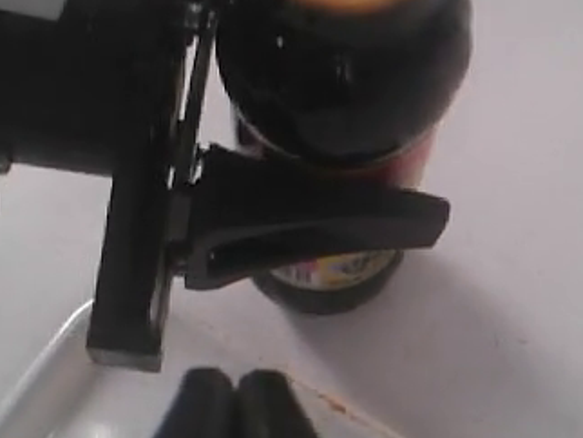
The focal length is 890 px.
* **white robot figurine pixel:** Not in frame
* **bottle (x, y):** [348, 82]
